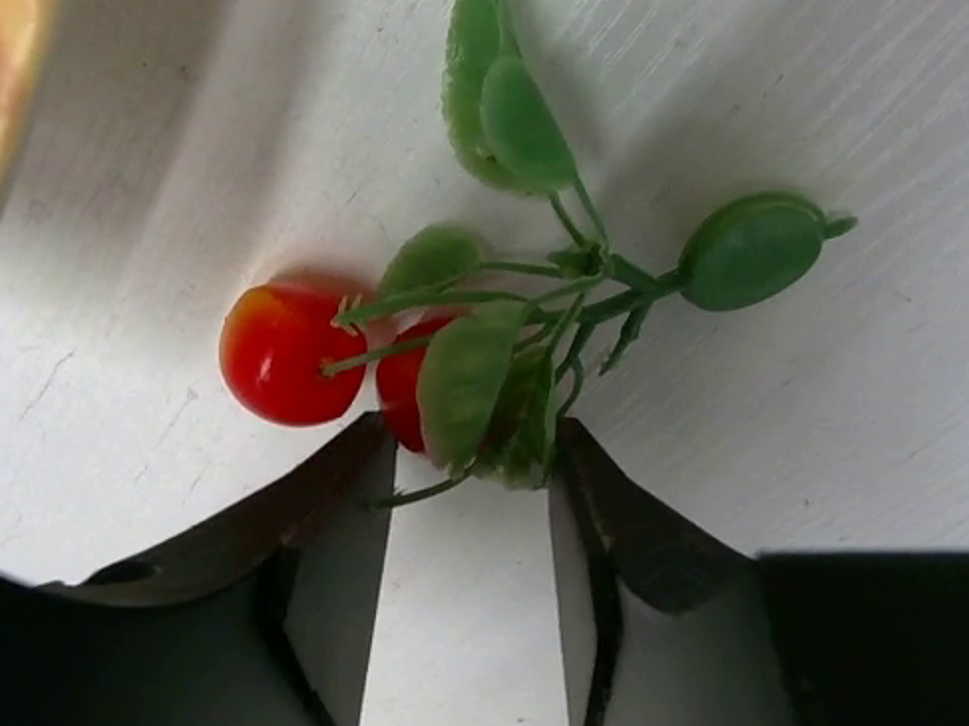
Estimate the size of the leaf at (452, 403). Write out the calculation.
Physical size: about 2.7 cm
Endpoints: (433, 459), (487, 305)
Size in pixels = sqrt((487 - 433)^2 + (459 - 305)^2) = 163 px
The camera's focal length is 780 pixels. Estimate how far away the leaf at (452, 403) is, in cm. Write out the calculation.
Depth = focal length * physical size / size in pixels = 780 * 2.7 / 163 = 12.9 cm
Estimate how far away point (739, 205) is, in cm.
11.8
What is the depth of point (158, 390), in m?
0.154
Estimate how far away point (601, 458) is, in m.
0.119
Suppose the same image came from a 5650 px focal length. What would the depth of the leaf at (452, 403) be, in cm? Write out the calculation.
Depth = focal length * physical size / size in pixels = 5650 * 2.7 / 163 = 93.6 cm
